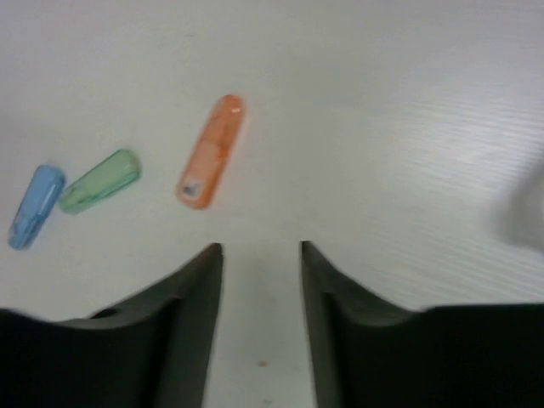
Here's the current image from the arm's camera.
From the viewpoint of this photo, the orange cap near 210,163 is 23.9cm away.
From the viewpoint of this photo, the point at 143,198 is 27.0cm away.
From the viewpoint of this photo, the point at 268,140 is 23.8cm away.
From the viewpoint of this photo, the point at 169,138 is 26.3cm away.
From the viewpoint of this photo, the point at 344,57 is 22.3cm away.
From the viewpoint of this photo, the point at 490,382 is 2.9cm away.
